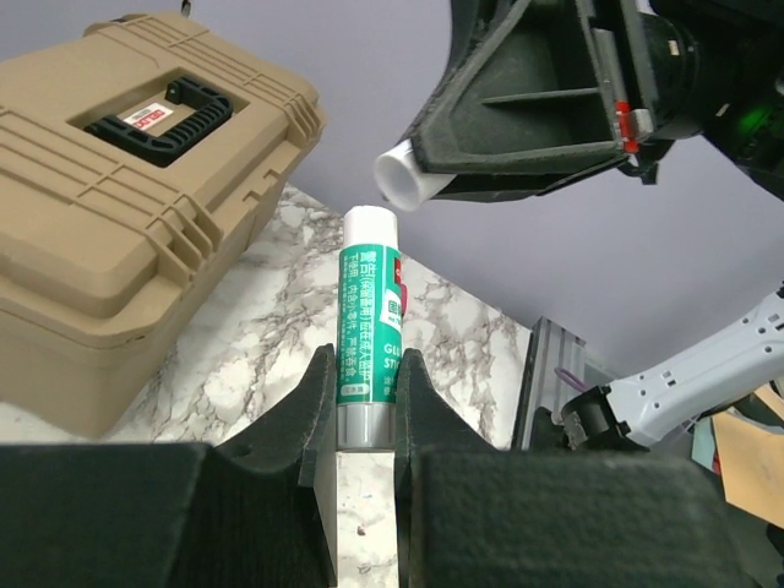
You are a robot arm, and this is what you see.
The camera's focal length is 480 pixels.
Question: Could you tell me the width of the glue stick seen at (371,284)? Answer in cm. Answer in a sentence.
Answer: My estimate is 1.8 centimeters.

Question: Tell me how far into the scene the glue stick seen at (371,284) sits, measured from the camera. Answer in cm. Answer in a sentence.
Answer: It's 13.8 centimeters away.

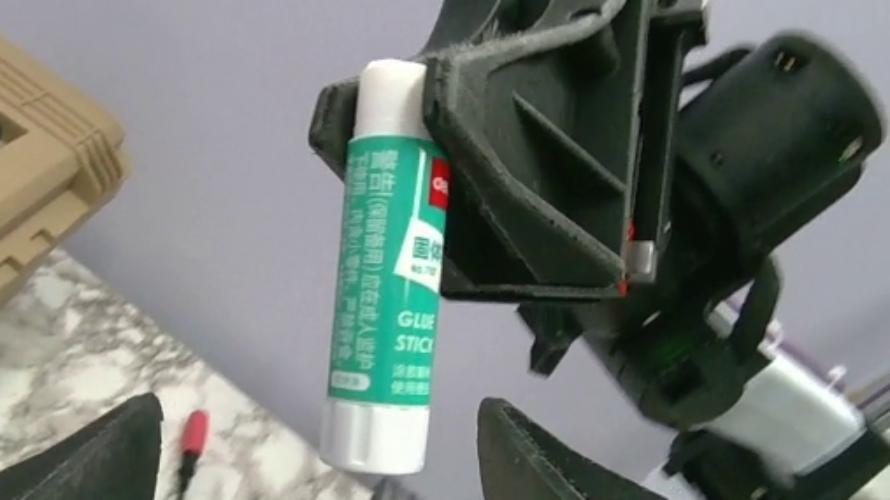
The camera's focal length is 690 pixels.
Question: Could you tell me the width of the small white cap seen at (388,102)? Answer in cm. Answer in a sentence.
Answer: My estimate is 1.1 centimeters.

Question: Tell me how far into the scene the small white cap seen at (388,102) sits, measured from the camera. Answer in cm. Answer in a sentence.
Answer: It's 12.1 centimeters away.

